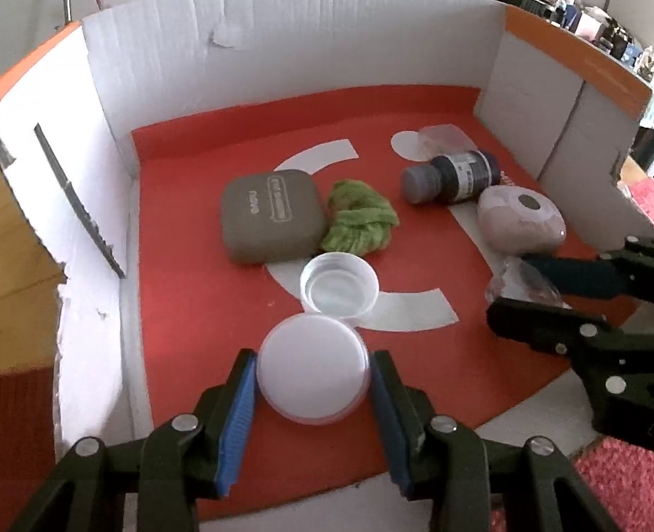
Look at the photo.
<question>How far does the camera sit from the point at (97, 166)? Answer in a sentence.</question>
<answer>The point at (97, 166) sits 132 millimeters from the camera.</answer>
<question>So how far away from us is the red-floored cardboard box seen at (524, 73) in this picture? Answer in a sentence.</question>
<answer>The picture puts the red-floored cardboard box seen at (524, 73) at a depth of 186 millimeters.</answer>
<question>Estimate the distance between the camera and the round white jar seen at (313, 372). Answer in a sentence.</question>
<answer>Measured from the camera, the round white jar seen at (313, 372) is 108 millimeters away.</answer>
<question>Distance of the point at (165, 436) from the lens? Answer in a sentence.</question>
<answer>The range from the camera to the point at (165, 436) is 68 millimeters.</answer>
